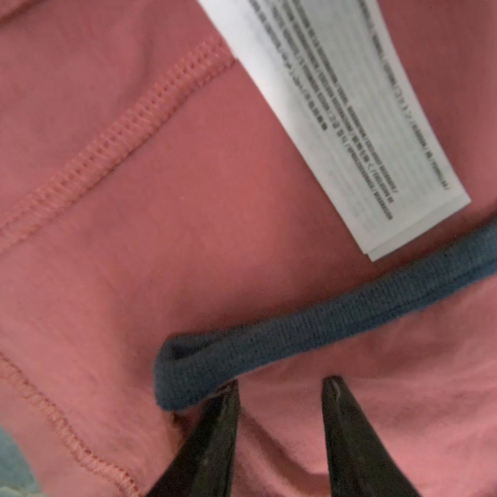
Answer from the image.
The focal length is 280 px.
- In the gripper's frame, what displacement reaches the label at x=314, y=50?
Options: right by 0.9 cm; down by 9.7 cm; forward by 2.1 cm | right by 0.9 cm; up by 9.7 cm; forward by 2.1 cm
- right by 0.9 cm; up by 9.7 cm; forward by 2.1 cm
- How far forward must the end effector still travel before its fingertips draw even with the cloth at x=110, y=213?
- 0.9 cm
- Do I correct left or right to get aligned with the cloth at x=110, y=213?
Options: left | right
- left
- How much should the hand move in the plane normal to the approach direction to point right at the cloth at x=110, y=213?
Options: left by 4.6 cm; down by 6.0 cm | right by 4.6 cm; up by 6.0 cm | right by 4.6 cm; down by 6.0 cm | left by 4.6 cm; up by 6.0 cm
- left by 4.6 cm; up by 6.0 cm
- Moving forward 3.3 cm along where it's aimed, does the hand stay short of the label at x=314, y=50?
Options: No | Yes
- No
